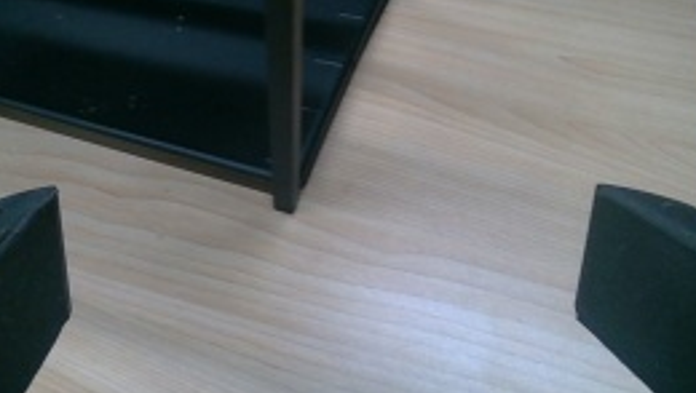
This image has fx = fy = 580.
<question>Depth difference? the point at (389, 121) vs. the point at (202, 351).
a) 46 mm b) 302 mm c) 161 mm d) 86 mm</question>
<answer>d</answer>
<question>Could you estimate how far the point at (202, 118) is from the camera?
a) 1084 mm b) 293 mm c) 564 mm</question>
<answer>b</answer>
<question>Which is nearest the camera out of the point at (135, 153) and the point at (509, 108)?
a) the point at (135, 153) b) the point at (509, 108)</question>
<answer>a</answer>
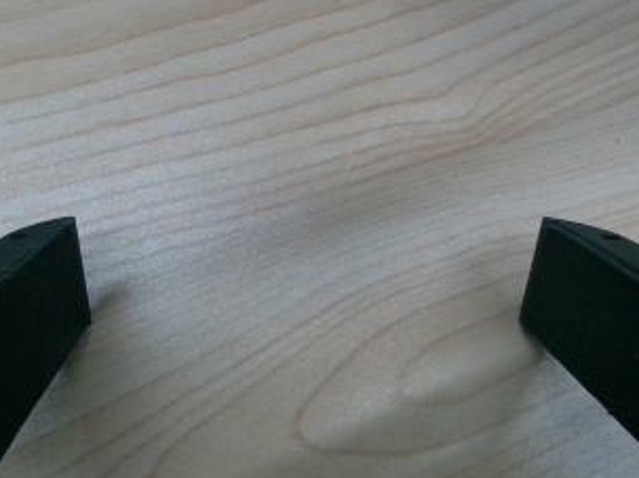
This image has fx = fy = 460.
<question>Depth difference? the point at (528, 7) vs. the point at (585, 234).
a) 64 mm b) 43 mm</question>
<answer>a</answer>
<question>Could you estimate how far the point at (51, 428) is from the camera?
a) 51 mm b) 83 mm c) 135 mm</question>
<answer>b</answer>
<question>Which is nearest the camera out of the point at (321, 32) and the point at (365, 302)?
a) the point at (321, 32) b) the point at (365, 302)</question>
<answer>b</answer>
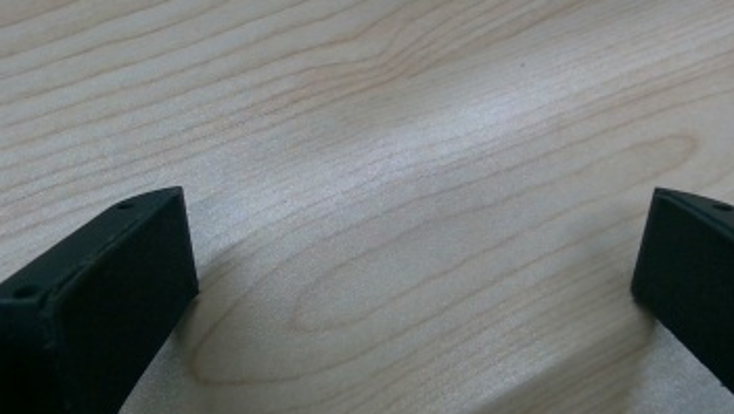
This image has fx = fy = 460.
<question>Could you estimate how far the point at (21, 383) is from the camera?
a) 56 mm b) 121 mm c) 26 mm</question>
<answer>a</answer>
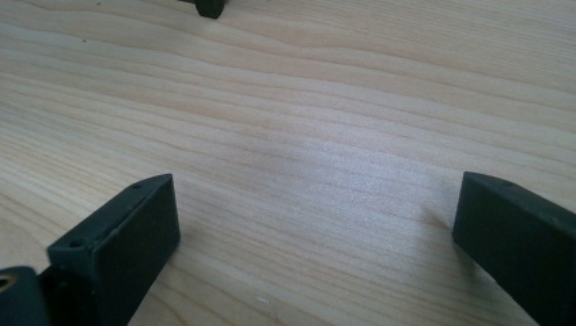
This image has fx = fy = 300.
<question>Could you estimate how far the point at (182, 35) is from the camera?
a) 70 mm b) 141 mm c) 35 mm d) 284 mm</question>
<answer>b</answer>
